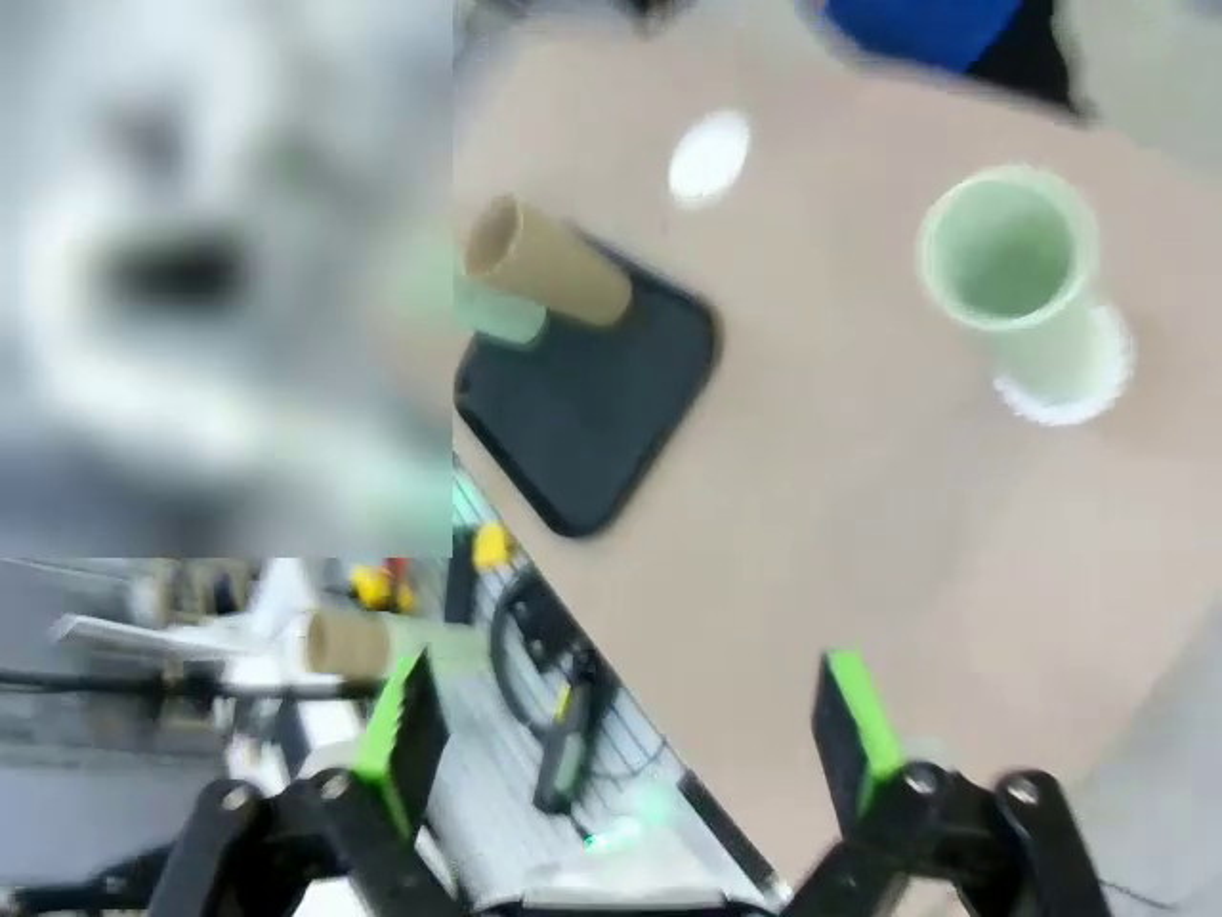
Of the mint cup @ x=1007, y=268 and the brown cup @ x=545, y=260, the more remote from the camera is the brown cup.
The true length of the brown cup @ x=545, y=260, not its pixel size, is 170 millimeters.
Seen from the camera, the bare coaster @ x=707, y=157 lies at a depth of 646 millimeters.
